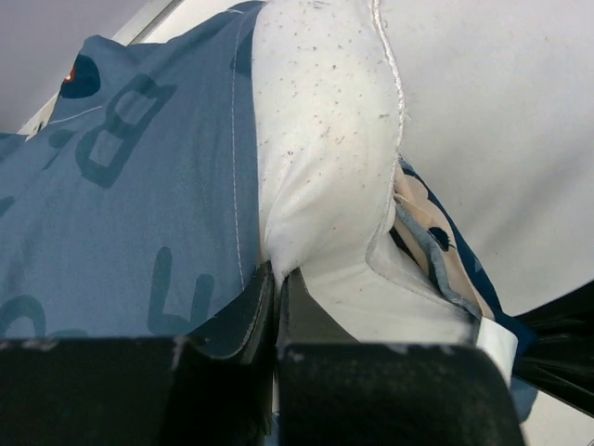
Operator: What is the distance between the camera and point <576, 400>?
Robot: 209 millimeters
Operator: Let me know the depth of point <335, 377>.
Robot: 31 millimeters
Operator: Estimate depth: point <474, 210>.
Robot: 417 millimeters
